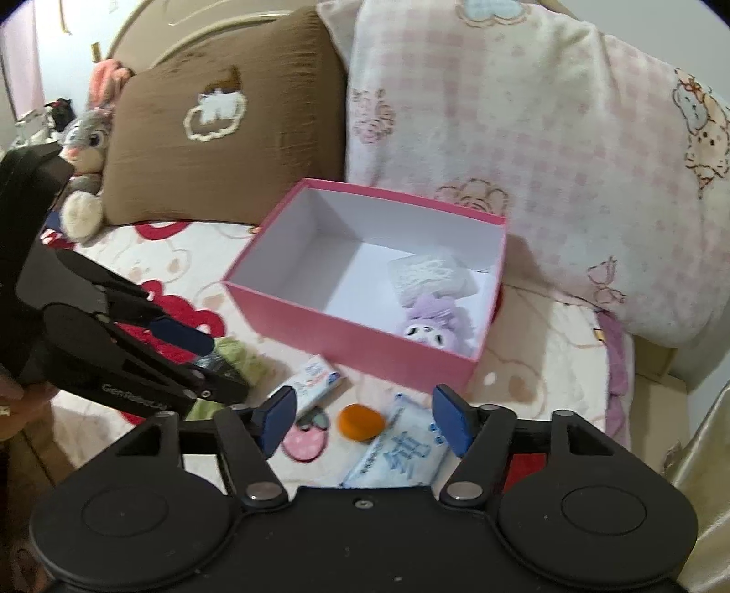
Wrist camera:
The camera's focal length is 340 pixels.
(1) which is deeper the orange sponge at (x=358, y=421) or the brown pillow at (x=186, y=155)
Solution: the brown pillow
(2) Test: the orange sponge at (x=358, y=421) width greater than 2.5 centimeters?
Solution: yep
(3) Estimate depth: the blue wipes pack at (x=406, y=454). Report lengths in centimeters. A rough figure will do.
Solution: 33 centimeters
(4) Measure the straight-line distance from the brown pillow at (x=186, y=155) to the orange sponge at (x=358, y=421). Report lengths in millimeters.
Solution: 531 millimeters
